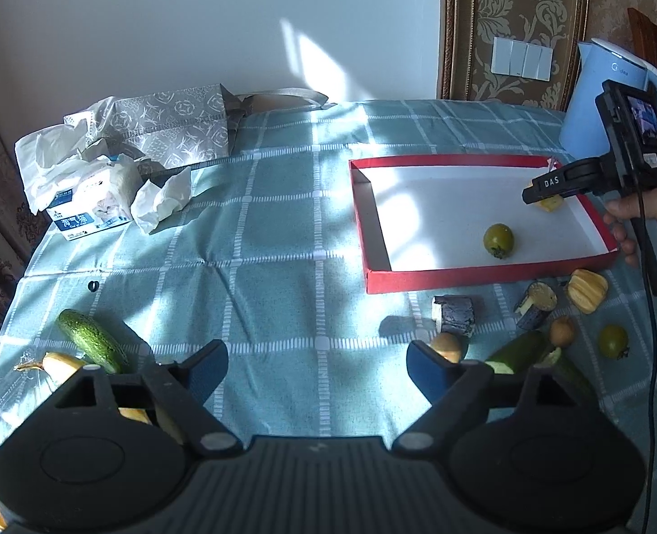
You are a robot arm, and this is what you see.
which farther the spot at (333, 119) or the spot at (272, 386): the spot at (333, 119)
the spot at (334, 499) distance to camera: 4.7 centimetres
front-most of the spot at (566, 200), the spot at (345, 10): the spot at (566, 200)
